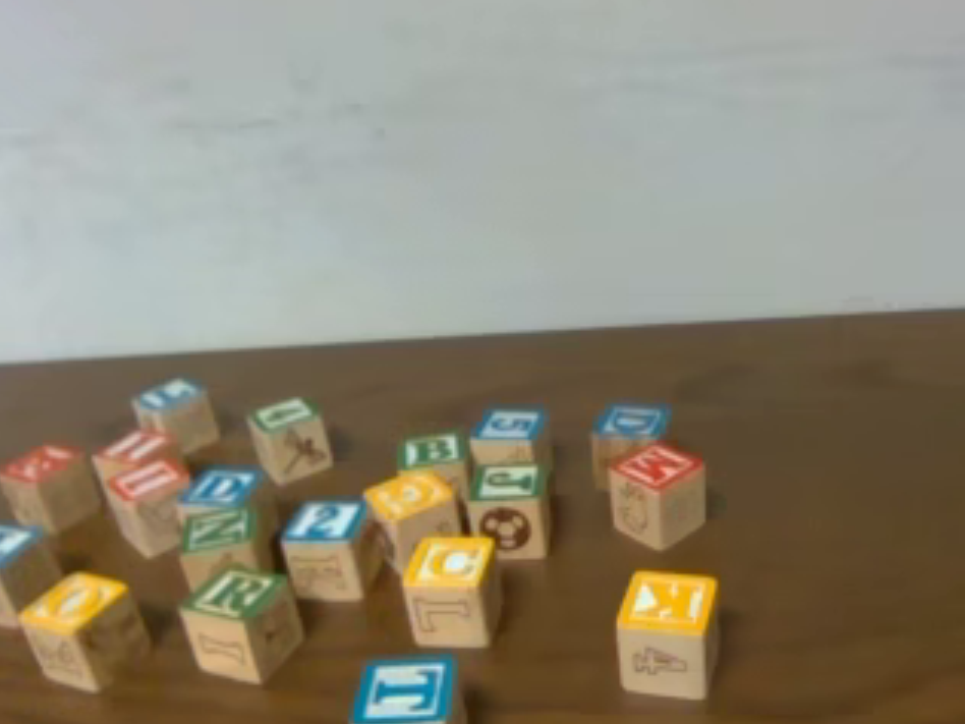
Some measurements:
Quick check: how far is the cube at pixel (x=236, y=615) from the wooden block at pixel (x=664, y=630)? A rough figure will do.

The distance is about 15cm.

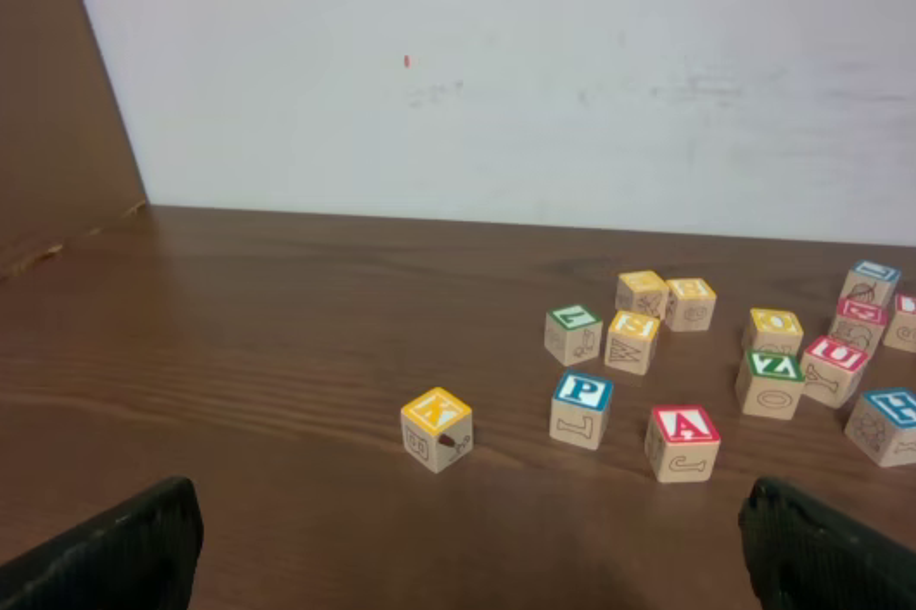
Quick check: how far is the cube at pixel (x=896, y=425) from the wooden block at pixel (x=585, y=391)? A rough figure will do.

The distance is about 17cm.

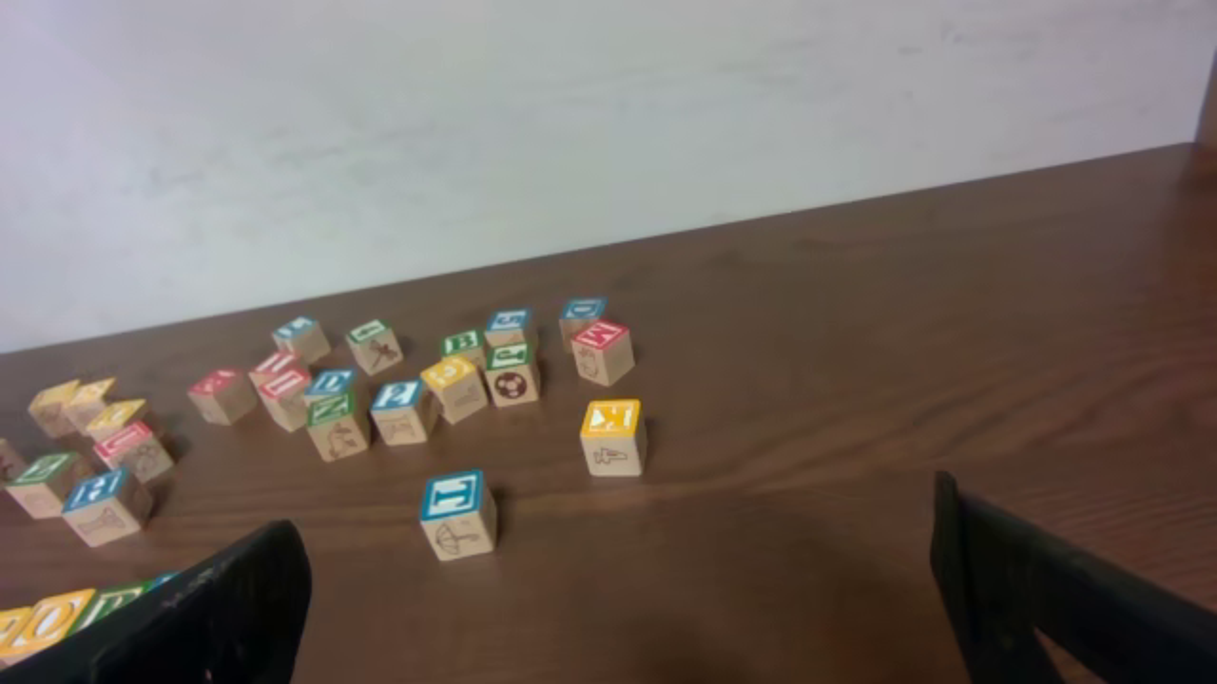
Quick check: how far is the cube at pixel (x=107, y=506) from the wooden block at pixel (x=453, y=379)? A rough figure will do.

The distance is about 21cm.

